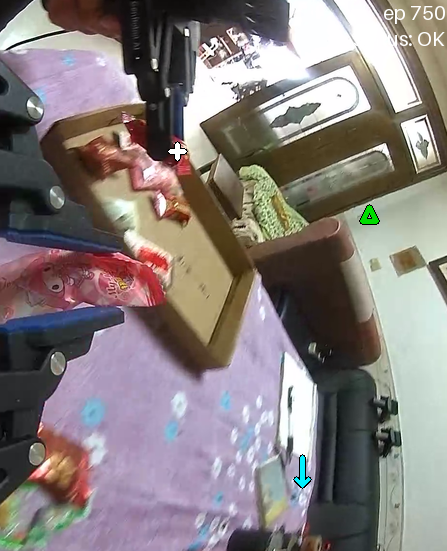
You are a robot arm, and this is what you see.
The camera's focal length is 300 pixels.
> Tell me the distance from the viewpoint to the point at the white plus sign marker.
It's about 0.20 m away.
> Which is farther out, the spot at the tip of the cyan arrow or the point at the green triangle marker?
The point at the green triangle marker, by depth.
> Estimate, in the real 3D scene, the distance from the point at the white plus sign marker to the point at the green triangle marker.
My estimate is 3.43 m.
